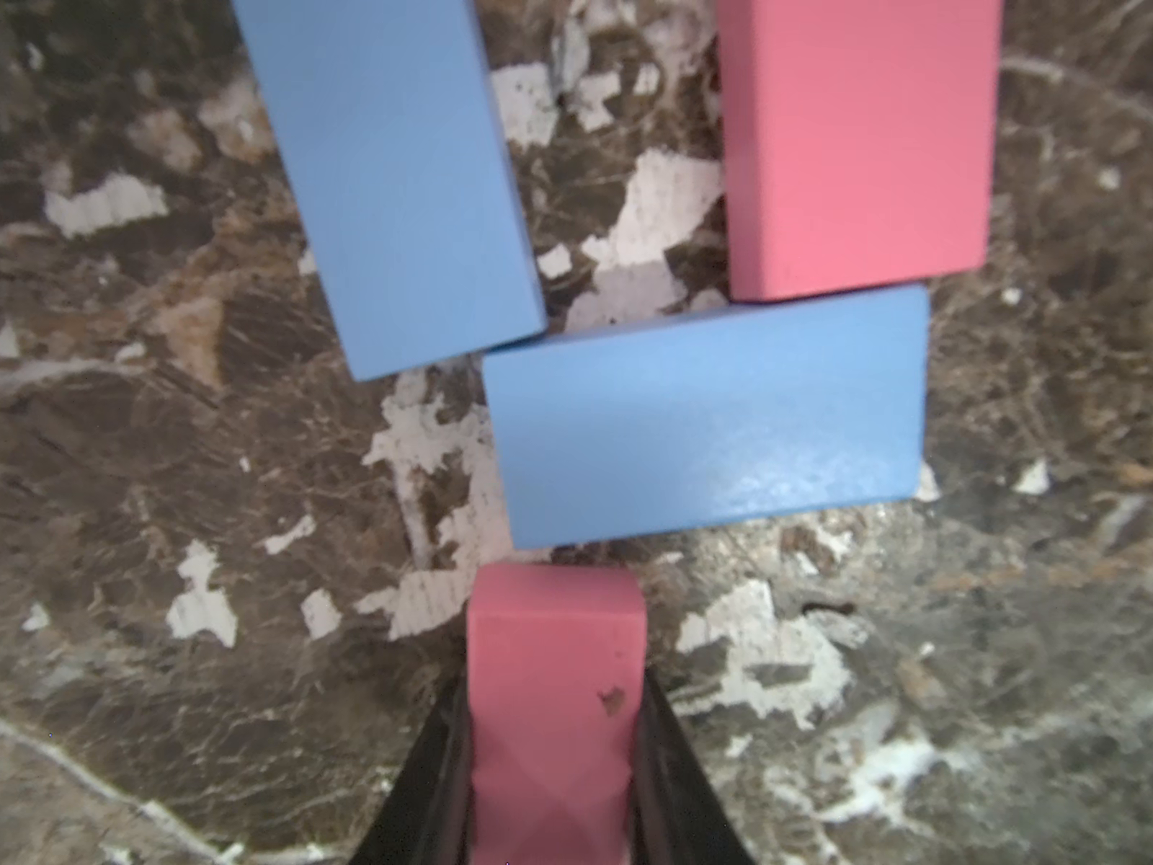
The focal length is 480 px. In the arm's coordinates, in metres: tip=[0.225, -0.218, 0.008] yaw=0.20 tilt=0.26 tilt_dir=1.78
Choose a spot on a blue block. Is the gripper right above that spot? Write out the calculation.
Blue block: pixel (373, 73)
Spot straight below the gripper: (552, 705)
Error right in the image ≈ -0.022 m
Error up in the image ≈ 0.096 m
Image right, in the arm's axes = (cos(yaw), sin(yaw)) = (cos(0.20), sin(0.20)) = (0.980, 0.199)
Image up, in the arm's axes = (-sin(yaw), cos(yaw)) = (-0.199, 0.980)
Move = error right × image right + error up × image up = -0.022 × (0.980, 0.199) + 0.096 × (-0.199, 0.980) = (-0.041, 0.090) m
Goal = tip + move = (0.225, -0.218) + (-0.041, 0.090) = (0.184, -0.128) m
Distance to move = √((-0.041)² + 0.090²) = 0.099 m
Lined up (within 0.02 m)? 0.099 ≥ 0.02, so no
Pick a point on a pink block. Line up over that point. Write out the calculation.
Pink block: pixel (555, 623)
Spot straight below the gripper: (552, 705)
Error right in the image ≈ 0.000 m
Error up in the image ≈ 0.025 m
Image right, in the arm's axes = (cos(yaw), sin(yaw)) = (cos(0.20), sin(0.20)) = (0.980, 0.199)
Image up, in the arm's axes = (-sin(yaw), cos(yaw)) = (-0.199, 0.980)
Move = error right × image right + error up × image up = 0.000 × (0.980, 0.199) + 0.025 × (-0.199, 0.980) = (-0.005, 0.025) m
Goal = tip + move = (0.225, -0.218) + (-0.005, 0.025) = (0.220, -0.193) m
Distance to move = √((-0.005)² + 0.025²) = 0.025 m
Lined up already (within 0.02 m)? 0.025 ≥ 0.02, so no
